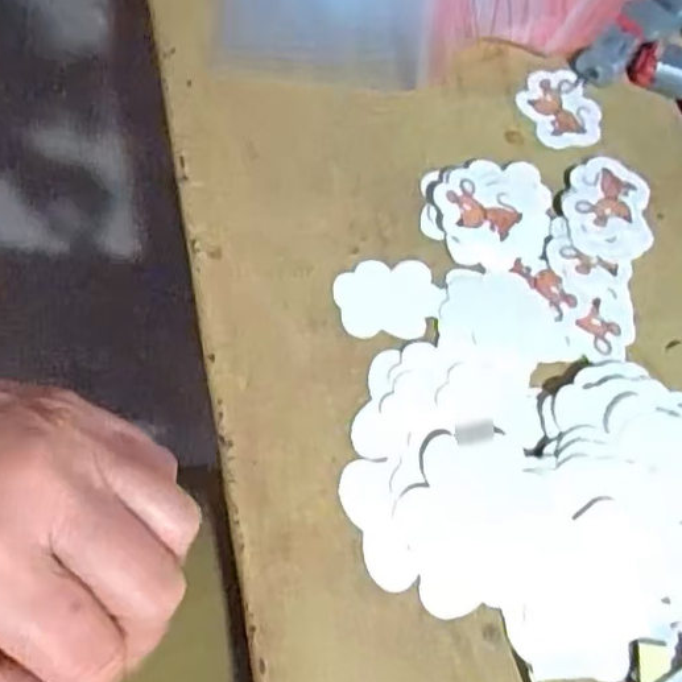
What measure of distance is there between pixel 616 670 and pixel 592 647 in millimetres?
11

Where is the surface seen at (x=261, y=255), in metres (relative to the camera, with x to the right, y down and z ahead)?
(-0.032, -0.035, 0.309)

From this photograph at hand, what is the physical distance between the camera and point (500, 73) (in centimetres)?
36.4

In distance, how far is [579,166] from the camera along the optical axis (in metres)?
0.343

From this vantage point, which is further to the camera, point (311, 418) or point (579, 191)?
point (579, 191)

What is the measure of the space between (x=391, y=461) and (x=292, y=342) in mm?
60

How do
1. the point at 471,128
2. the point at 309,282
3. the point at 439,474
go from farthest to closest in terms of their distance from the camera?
1. the point at 471,128
2. the point at 309,282
3. the point at 439,474

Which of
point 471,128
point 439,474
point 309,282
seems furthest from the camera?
point 471,128

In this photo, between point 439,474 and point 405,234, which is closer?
point 439,474

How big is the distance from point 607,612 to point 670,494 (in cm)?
4.8

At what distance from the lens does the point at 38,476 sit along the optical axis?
192mm

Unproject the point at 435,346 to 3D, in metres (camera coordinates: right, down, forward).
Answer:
(0.037, 0.002, 0.302)

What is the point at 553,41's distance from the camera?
36.0 cm

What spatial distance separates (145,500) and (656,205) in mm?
251

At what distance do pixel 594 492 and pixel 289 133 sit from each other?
0.191 m

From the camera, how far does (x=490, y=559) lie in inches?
10.50

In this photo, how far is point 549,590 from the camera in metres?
0.264

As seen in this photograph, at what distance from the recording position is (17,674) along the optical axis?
0.671 ft

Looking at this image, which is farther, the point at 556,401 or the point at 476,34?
the point at 476,34

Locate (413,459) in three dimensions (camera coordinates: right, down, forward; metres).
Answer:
(0.026, 0.044, 0.282)

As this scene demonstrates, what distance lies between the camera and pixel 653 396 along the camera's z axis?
298 millimetres

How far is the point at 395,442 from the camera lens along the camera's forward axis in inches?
11.21

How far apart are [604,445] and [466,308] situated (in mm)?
73
